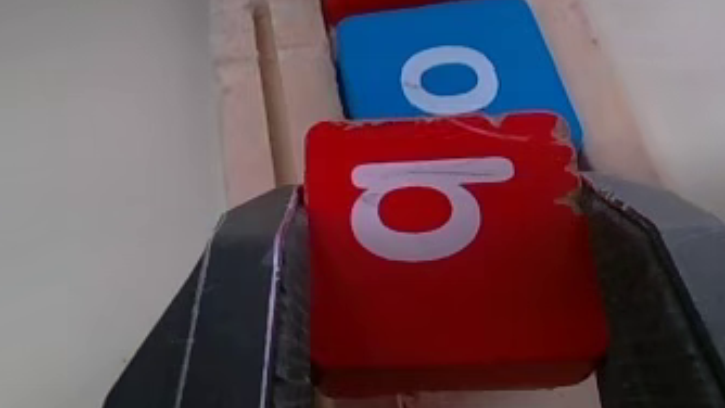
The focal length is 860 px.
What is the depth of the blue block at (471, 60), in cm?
13.0
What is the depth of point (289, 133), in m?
0.130
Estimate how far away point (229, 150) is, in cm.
12.9
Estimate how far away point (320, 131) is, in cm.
10.5
